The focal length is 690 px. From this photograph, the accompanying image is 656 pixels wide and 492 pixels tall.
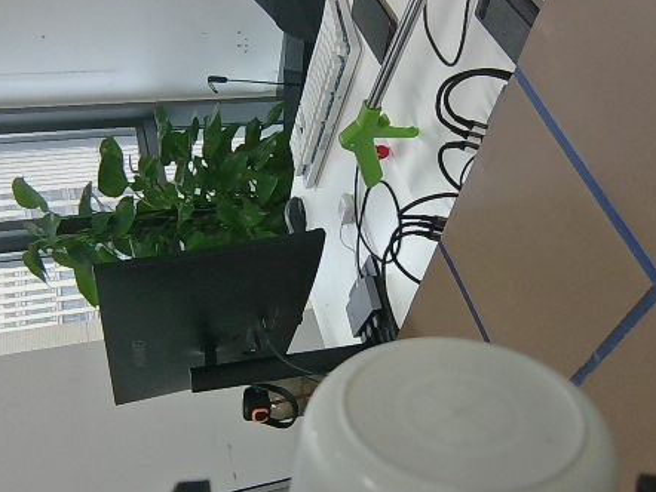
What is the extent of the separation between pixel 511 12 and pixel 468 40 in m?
0.135

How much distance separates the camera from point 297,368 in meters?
1.147

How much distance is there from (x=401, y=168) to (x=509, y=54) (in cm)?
37.4

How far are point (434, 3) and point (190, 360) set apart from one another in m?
0.700

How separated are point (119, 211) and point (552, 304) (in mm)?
2552

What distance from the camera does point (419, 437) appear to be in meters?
0.110

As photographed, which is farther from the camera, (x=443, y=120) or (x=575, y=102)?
(x=443, y=120)

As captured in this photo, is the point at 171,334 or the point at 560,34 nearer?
the point at 560,34

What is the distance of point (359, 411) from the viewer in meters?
0.114

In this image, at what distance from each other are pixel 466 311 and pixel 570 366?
178 millimetres

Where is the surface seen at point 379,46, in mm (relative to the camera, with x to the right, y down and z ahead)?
(78, -303, 1046)

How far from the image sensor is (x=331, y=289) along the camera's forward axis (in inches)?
57.27

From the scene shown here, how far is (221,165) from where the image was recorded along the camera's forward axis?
118.24 inches

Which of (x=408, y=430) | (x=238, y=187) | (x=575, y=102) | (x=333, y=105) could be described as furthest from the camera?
(x=238, y=187)

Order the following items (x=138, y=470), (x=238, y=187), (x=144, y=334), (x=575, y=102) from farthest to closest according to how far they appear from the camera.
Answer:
(x=238, y=187) → (x=138, y=470) → (x=144, y=334) → (x=575, y=102)

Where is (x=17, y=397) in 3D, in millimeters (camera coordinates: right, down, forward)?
(-1083, 532, 2476)

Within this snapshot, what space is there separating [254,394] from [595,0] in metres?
1.014

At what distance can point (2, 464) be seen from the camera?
232.0 cm

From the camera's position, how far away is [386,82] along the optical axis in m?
0.864

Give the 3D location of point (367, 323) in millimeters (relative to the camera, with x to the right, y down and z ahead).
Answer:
(69, 136, 1198)

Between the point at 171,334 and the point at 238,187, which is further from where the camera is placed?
the point at 238,187

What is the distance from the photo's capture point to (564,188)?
0.553m

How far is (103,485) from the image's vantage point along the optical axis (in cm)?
230.9
